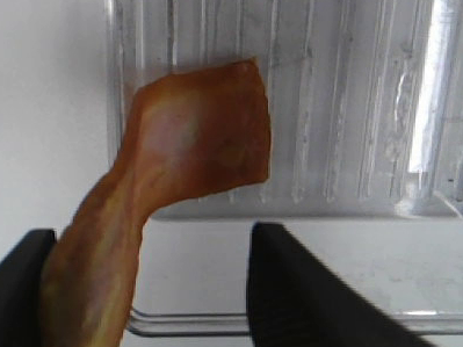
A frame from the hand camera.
remaining stroke from the fingertips to the reddish-brown bacon strip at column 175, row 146 (inches): 2.7
